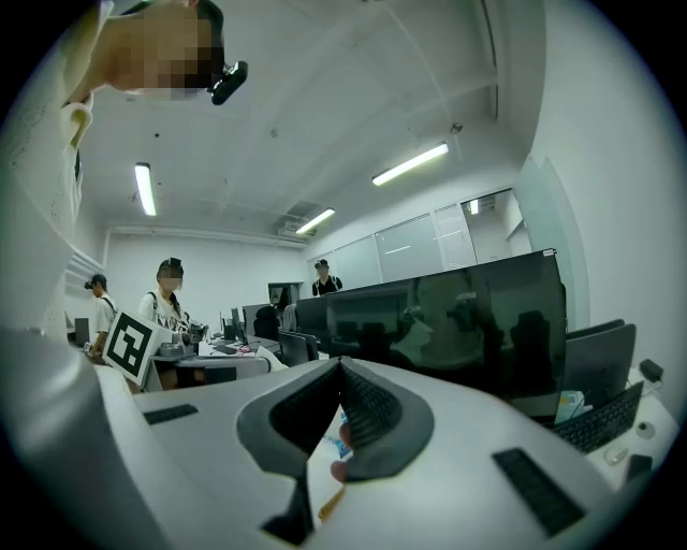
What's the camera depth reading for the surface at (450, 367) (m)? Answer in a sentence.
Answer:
Along the camera's viewing axis, the surface at (450, 367) is 0.28 meters out.
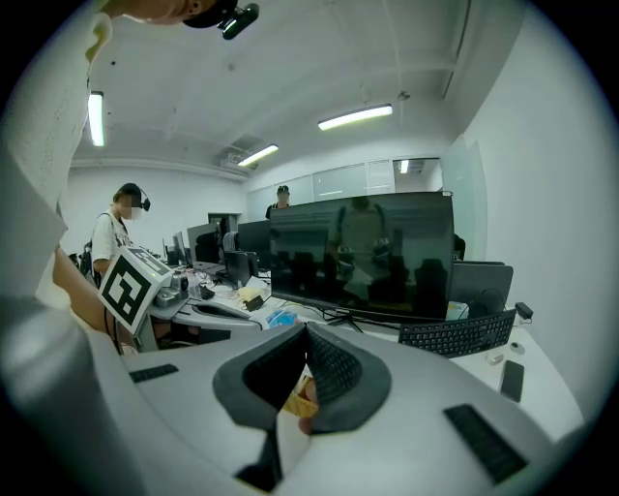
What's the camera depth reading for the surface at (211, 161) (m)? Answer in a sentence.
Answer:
Along the camera's viewing axis, the surface at (211, 161) is 3.26 meters out.
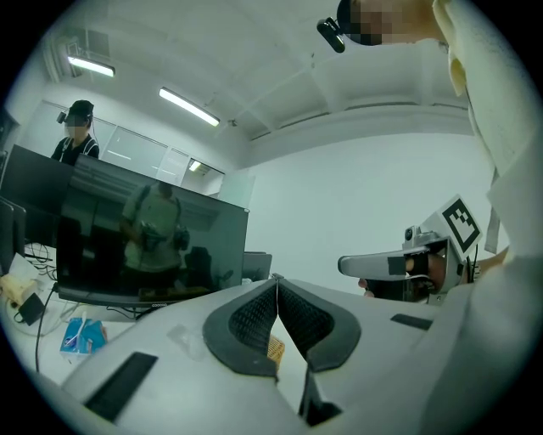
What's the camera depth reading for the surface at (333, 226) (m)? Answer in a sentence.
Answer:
Along the camera's viewing axis, the surface at (333, 226) is 1.38 meters out.
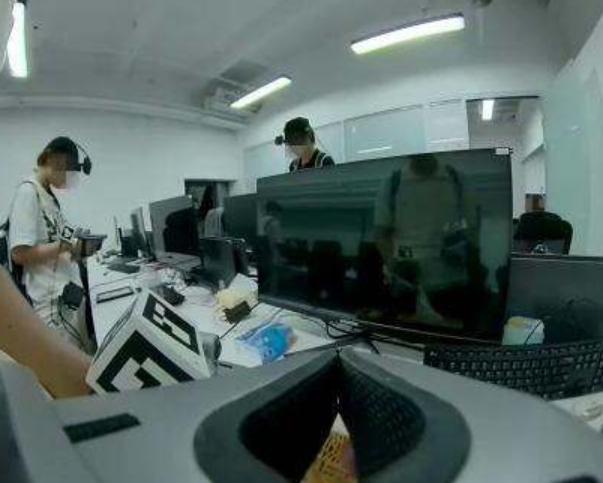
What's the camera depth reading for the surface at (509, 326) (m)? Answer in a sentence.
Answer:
Along the camera's viewing axis, the surface at (509, 326) is 0.31 meters out.
